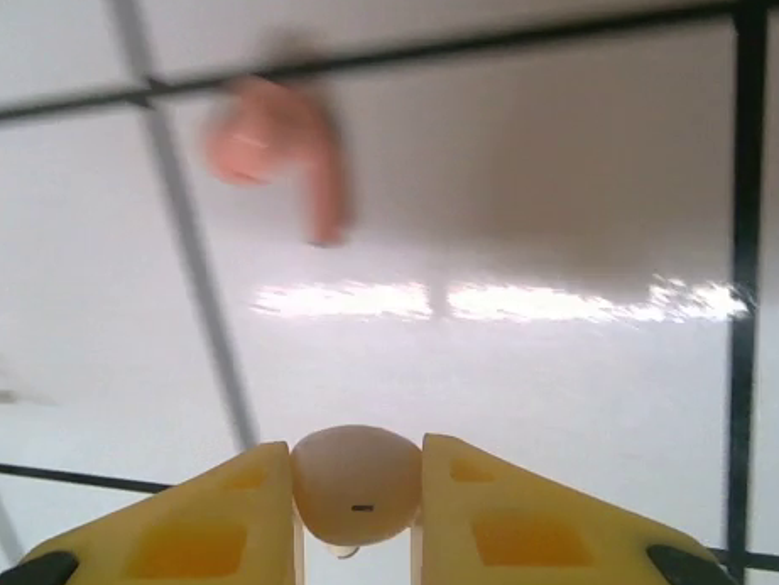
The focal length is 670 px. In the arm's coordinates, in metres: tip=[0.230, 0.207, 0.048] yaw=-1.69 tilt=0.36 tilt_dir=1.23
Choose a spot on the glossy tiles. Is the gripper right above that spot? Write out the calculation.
Glossy tiles: at (511, 301)
Spot straight below the gripper: (355, 481)
Offset right in the picture: about 0.015 m
Offset up in the picture: about 0.011 m
Picture right, in the arm's axes = (cos(yaw), sin(yaw)) = (cos(-1.69), sin(-1.69)) = (-0.119, -0.993)
Picture up, in the arm's axes = (-sin(yaw), cos(yaw)) = (0.993, -0.119)
Move = offset right * picture right + offset up * picture up = 0.015 * (-0.119, -0.993) + 0.011 * (0.993, -0.119) = (0.009, -0.016) m
Target = tip + move = (0.230, 0.207) + (0.009, -0.016) = (0.239, 0.191) m
Length of the move = sqrt(0.009^2 + (-0.016)^2) = 0.018 m
Lined up (within 0.02 m)? 0.018 < 0.02, so yes
